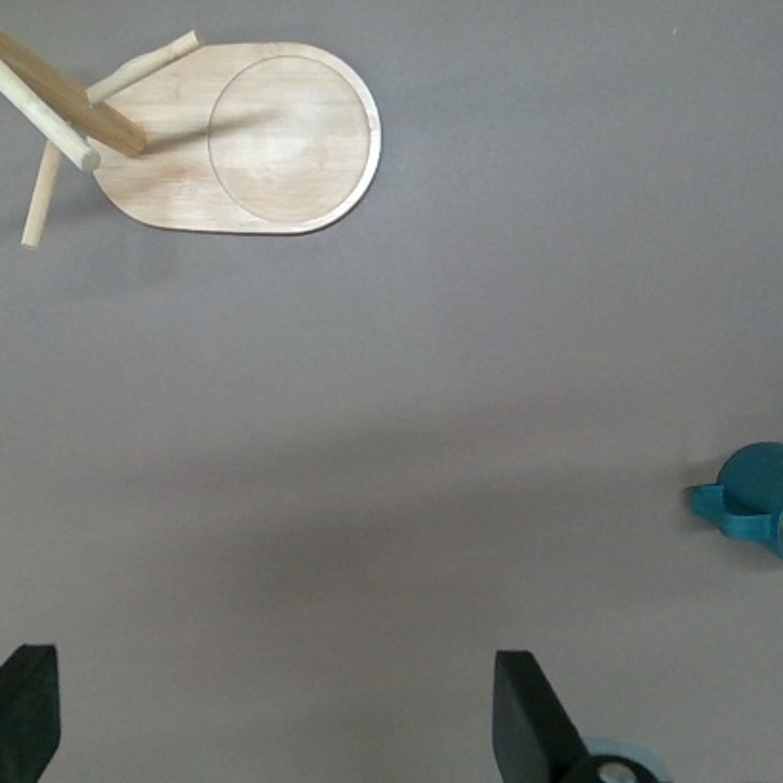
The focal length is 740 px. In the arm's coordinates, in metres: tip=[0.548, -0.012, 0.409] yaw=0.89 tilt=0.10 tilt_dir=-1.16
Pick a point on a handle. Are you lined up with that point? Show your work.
Handle: pixel (745, 526)
Where the gripper would land: (337, 371)
Error right in the image ≈ 0.279 m
Error up in the image ≈ -0.097 m
Image right, in the arm's axes = (cos(yaw), sin(yaw)) = (cos(0.89), sin(0.89)) = (0.629, 0.777)
Image up, in the arm's axes = (-sin(yaw), cos(yaw)) = (-0.777, 0.629)
Move = error right × image right + error up × image up = 0.279 × (0.629, 0.777) + (-0.097) × (-0.777, 0.629) = (0.251, 0.156) m
Target = tip + move = (0.548, -0.012) + (0.251, 0.156) = (0.799, 0.144) m
Length of the move = √(0.251² + 0.156²) = 0.296 m
Lined up (within 0.02 m)? 0.296 ≥ 0.02, so no
